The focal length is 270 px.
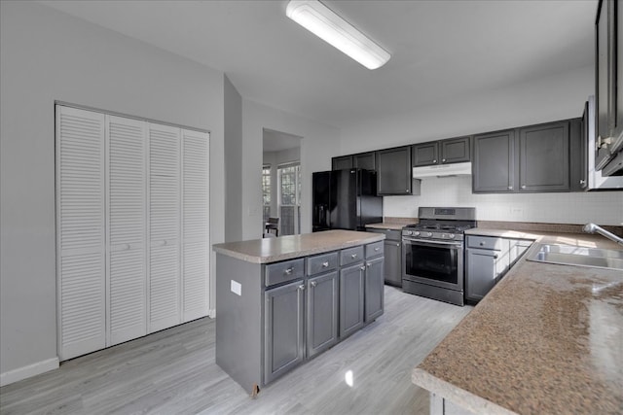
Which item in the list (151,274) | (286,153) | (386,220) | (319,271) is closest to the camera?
(319,271)

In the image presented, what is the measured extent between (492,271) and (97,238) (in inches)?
163

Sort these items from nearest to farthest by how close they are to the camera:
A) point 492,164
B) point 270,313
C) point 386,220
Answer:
point 270,313 → point 492,164 → point 386,220

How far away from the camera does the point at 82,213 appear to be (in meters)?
2.31

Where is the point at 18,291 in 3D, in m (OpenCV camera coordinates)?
(-2.18, 0.62, 2.01)

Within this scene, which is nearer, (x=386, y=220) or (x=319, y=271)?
(x=319, y=271)

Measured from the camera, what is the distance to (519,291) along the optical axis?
1104mm

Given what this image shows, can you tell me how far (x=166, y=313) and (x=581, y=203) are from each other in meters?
4.76

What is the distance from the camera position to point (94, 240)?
2.37 metres

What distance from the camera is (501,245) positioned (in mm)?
3135

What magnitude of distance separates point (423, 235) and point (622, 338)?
3.10 m

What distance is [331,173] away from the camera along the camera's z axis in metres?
4.70

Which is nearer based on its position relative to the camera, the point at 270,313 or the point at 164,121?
the point at 270,313

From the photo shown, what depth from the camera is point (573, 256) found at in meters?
1.96

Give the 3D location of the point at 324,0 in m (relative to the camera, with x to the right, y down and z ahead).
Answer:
(0.10, -1.57, 2.04)

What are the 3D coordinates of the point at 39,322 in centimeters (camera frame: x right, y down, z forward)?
(-210, 89, 209)

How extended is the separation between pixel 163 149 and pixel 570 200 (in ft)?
15.2

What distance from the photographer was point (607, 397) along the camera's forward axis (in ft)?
1.60

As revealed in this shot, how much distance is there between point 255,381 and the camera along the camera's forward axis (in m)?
1.84

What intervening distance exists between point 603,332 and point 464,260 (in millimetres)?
2937

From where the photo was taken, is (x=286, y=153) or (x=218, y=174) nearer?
(x=218, y=174)

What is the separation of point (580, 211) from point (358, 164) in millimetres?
2982

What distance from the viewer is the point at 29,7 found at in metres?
2.05
